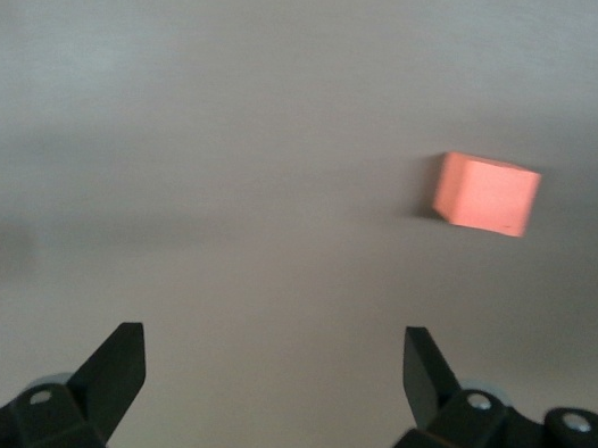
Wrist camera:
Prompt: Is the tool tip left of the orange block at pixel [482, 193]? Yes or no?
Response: Yes

